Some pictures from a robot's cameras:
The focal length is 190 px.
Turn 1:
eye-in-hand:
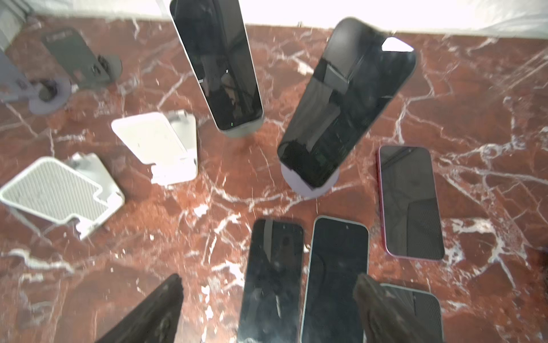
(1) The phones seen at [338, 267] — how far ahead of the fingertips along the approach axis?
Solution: 108 millimetres.
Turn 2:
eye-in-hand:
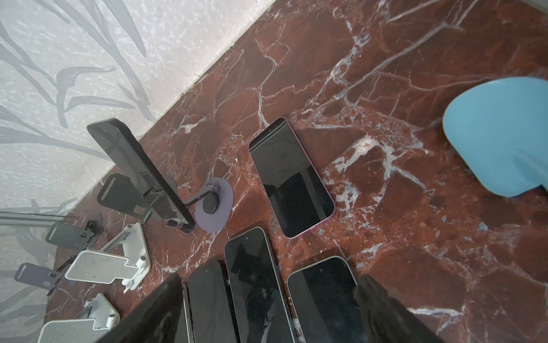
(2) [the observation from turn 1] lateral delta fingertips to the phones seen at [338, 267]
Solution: Right: 88 millimetres.
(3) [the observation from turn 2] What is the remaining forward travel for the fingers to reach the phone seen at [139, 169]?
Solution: 125 millimetres.
